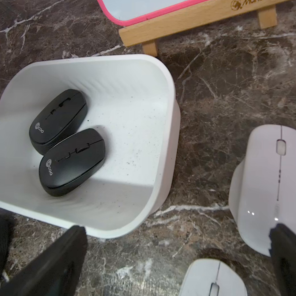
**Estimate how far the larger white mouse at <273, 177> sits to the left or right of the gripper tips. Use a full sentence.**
The arm's lateral step to align the jaws with the larger white mouse at <273, 177> is 8.4cm to the right.

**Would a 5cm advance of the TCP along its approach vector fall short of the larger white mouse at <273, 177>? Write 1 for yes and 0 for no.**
1

